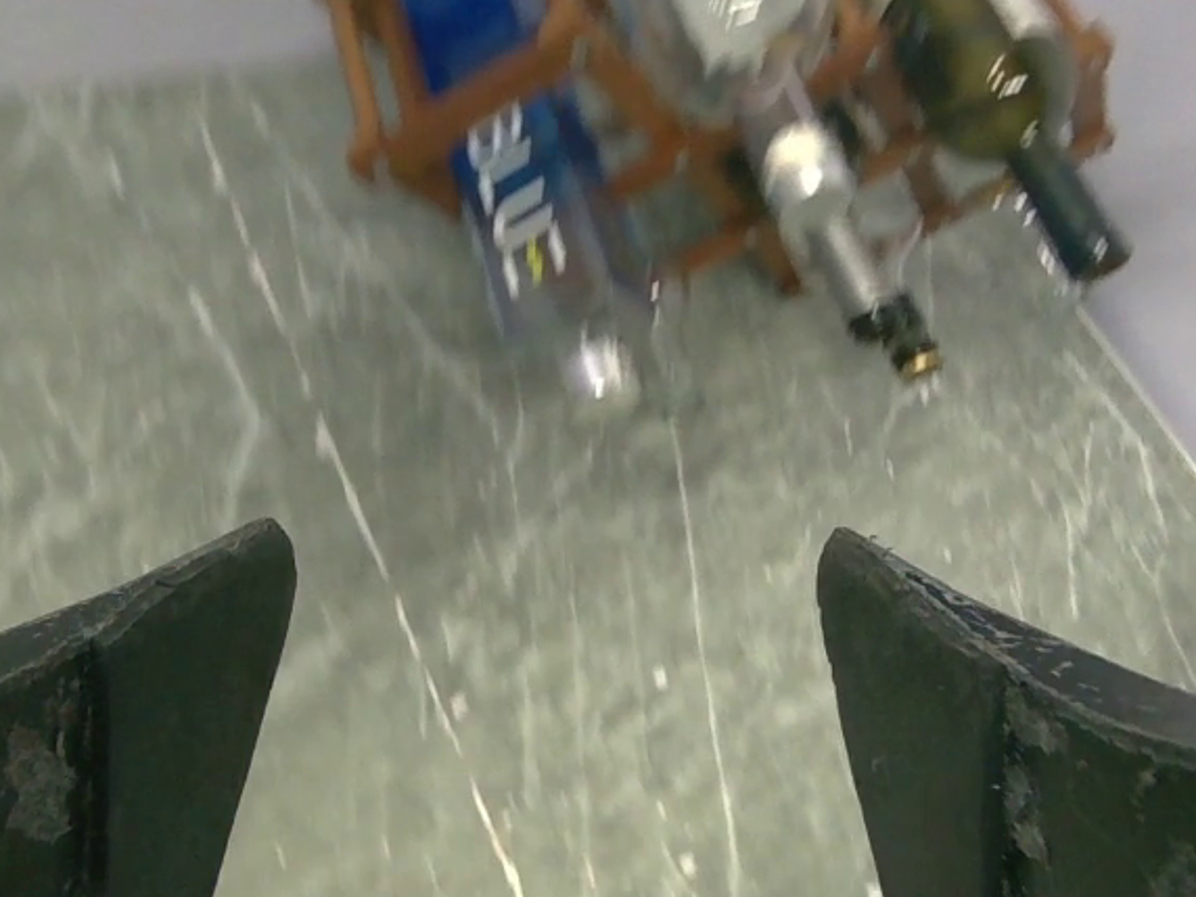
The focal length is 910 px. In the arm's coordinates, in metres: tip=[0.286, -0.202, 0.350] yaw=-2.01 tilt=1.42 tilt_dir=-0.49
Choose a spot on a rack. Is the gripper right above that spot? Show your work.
Rack: at (396, 99)
Spot straight below the gripper: (368, 804)
Gap right in the picture ≈ -0.040 m (as if seen from straight overhead; perspective puts the point's pixel right of the landing spot)
Gap up in the picture ≈ 0.298 m
Picture right, in the arm's axes = (cos(yaw), sin(yaw)) = (cos(-2.01), sin(-2.01)) = (-0.425, -0.905)
Picture up, in the arm's axes = (-sin(yaw), cos(yaw)) = (0.905, -0.425)
Move = gap right × picture right + gap up × picture up = -0.040 × (-0.425, -0.905) + 0.298 × (0.905, -0.425) = (0.287, -0.090) m
Target = tip + move = (0.286, -0.202) + (0.287, -0.090) = (0.573, -0.292) m
Distance to move = √(0.287² + (-0.090)²) = 0.301 m
Lined up (within 0.02 m)? 0.301 ≥ 0.02, so no
